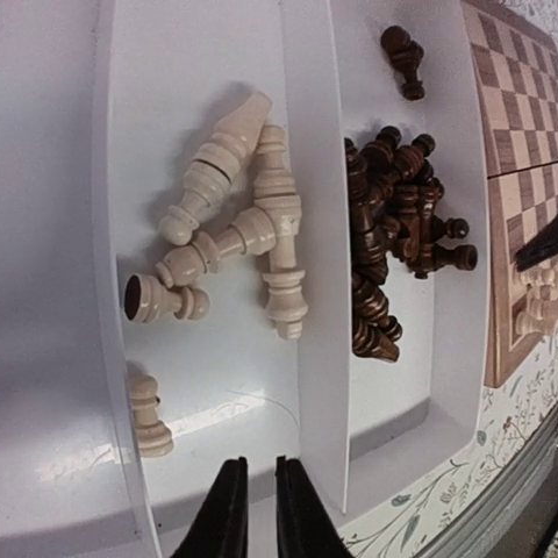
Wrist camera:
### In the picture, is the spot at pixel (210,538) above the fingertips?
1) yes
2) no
2

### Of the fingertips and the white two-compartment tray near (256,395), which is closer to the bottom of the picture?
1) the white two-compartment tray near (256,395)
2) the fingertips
2

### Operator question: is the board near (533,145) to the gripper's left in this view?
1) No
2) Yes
1

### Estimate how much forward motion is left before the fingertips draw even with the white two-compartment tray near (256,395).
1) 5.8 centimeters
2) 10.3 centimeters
1

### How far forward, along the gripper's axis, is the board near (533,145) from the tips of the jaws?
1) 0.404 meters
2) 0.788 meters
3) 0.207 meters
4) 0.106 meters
3

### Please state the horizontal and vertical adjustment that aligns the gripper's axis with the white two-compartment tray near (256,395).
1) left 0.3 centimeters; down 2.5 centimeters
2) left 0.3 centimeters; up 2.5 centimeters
1

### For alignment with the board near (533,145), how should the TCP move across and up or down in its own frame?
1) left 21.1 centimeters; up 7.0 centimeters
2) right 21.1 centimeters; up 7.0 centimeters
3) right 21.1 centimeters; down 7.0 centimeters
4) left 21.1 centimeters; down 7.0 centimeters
2

